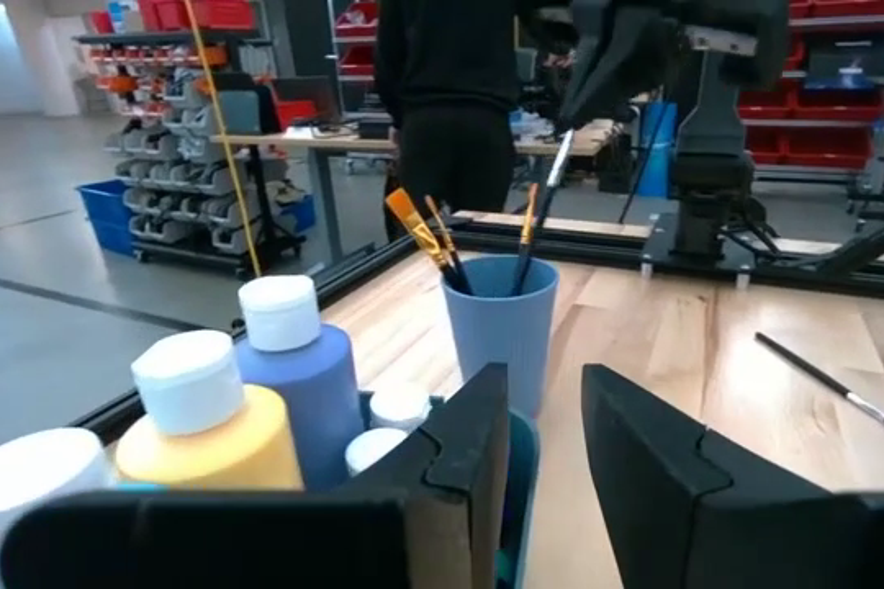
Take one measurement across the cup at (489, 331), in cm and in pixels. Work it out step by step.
Actual size ≈ 6.9 cm
Endpoints: (452, 327), (549, 339)
Size in pixels = √((549 - 452)² + (339 - 327)²) = 98 px
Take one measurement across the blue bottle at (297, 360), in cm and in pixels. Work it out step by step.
Actual size ≈ 7.7 cm
Endpoints: (252, 282), (346, 445)
Size in pixels = √((346 - 252)² + (445 - 282)²) = 188 px
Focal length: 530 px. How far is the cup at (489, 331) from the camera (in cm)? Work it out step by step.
Distance = focal length × actual size / size in pixels = 530 × 6.9 / 98 = 37.3 cm
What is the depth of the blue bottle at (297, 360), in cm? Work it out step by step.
Distance = focal length × actual size / size in pixels = 530 × 7.7 / 188 = 21.7 cm
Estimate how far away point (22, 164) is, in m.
4.622
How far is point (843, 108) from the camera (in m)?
3.735
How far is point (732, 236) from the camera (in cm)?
62.5
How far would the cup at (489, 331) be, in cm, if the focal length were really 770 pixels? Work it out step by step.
Distance = focal length × actual size / size in pixels = 770 × 6.9 / 98 = 54.2 cm
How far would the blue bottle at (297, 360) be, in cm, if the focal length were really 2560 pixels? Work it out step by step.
Distance = focal length × actual size / size in pixels = 2560 × 7.7 / 188 = 104.9 cm
